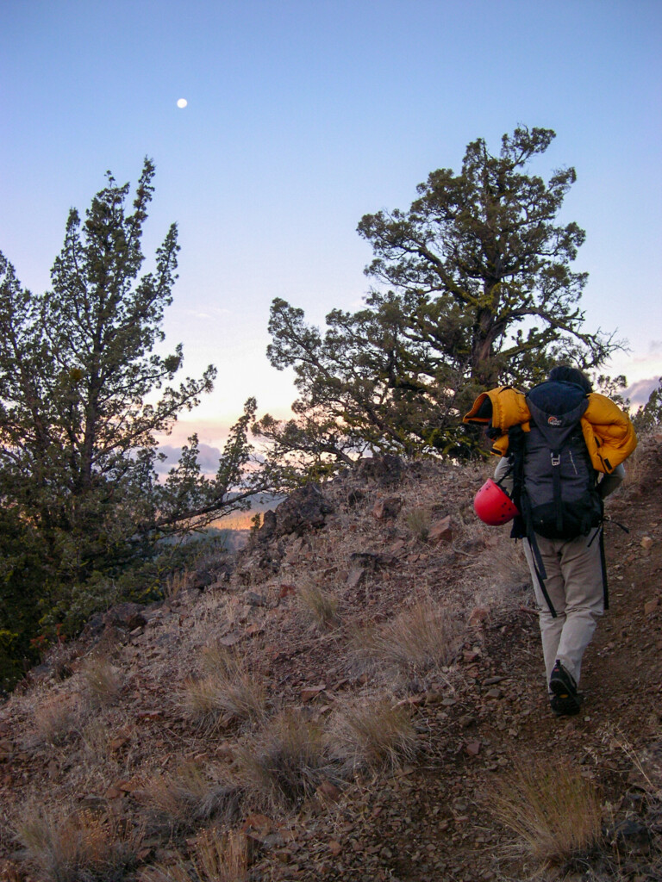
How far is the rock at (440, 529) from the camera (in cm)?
713.3
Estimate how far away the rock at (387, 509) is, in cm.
848.4
